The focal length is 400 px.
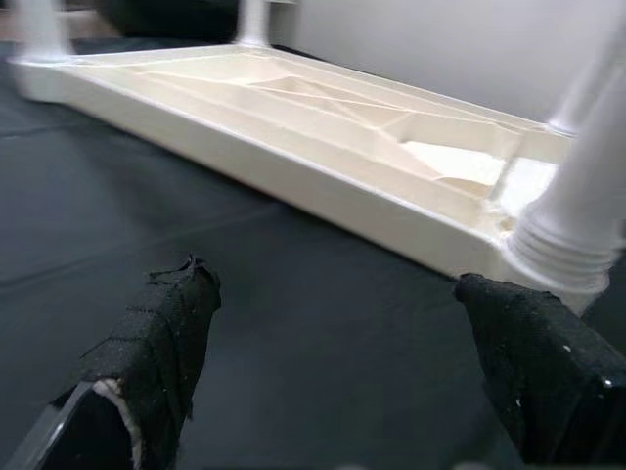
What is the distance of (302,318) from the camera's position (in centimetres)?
16.7

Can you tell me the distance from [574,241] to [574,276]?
1.6cm

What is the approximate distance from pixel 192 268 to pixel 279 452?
68 mm

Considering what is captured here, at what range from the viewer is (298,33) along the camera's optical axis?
846 millimetres

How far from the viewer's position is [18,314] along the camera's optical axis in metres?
0.148

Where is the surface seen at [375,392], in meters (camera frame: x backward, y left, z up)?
(-0.142, -0.021, -0.056)

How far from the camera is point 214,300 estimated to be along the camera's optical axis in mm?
97

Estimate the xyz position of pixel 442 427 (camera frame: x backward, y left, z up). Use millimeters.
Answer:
(-133, -43, -64)

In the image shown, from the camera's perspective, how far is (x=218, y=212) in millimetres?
220

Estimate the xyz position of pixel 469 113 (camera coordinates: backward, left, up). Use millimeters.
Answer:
(-391, -152, 122)

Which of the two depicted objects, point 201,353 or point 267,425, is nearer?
point 201,353

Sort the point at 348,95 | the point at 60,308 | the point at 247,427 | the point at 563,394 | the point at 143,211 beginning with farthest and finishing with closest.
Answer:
the point at 348,95 → the point at 143,211 → the point at 60,308 → the point at 247,427 → the point at 563,394

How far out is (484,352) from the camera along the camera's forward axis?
0.290 feet

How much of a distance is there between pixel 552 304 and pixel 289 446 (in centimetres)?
8.7

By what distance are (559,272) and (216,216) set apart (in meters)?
0.169

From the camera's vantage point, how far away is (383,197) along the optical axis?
0.211 meters

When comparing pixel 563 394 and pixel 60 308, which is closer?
pixel 563 394

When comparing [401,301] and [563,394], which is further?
[401,301]

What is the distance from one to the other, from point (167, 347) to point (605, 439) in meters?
0.073

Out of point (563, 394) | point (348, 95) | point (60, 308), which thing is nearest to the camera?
point (563, 394)

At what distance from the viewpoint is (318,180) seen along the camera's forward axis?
0.738ft

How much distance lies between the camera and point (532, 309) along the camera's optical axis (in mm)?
76

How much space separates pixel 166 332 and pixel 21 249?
0.490 feet
